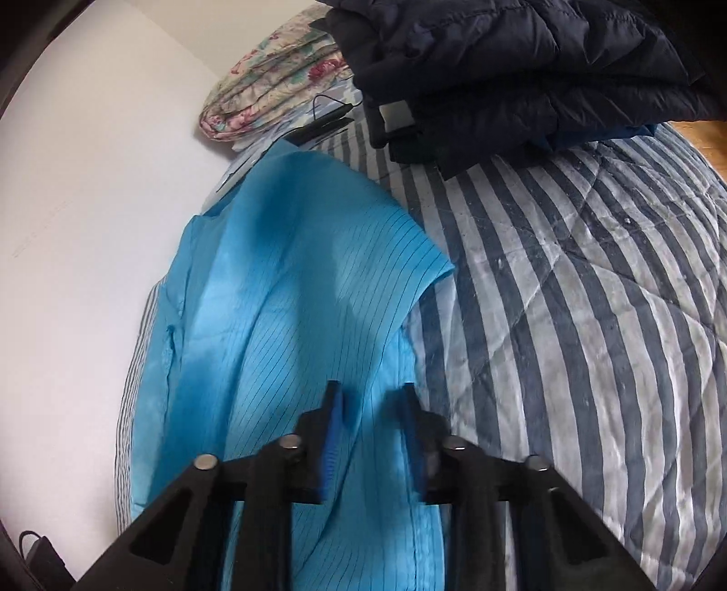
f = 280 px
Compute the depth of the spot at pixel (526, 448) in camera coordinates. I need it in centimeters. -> Roughly 9.3 centimeters from the viewpoint.
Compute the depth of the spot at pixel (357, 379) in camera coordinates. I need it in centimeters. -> Roughly 13.3 centimeters from the viewpoint.
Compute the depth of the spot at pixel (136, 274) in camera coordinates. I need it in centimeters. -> Roughly 55.7 centimeters from the viewpoint.
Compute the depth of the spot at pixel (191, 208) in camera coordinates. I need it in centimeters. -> Roughly 76.2 centimeters from the viewpoint.
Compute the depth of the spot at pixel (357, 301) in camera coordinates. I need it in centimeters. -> Roughly 15.2 centimeters from the viewpoint.
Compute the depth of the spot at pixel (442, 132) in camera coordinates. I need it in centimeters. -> Roughly 12.1 centimeters from the viewpoint.
